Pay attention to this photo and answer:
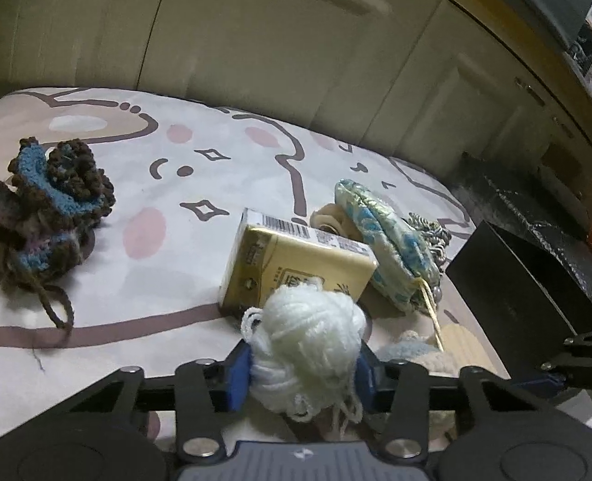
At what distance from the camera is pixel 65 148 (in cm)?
16.2

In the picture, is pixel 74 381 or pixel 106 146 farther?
pixel 106 146

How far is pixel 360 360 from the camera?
118mm

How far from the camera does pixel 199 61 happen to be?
394 mm

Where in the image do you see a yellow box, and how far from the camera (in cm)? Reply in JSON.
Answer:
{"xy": [299, 268], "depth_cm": 16.8}

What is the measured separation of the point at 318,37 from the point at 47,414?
47.6 centimetres

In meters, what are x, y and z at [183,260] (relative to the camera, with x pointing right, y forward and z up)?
(-0.069, 0.205, -0.012)

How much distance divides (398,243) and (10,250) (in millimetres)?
225

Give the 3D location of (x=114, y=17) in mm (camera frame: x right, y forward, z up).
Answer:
(-225, 318, 284)

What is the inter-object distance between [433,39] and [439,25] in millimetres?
25

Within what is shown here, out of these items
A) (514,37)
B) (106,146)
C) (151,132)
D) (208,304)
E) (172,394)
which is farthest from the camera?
(514,37)

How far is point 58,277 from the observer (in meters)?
0.16

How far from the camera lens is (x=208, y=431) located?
0.212 ft

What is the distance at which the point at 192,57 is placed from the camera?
0.39 m

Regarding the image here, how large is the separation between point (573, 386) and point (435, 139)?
495mm

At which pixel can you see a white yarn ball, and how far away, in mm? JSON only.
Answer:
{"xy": [308, 355], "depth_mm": 125}

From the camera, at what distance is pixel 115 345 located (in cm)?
14.3

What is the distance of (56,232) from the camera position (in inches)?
5.62

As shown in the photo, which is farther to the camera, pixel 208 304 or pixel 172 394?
pixel 208 304
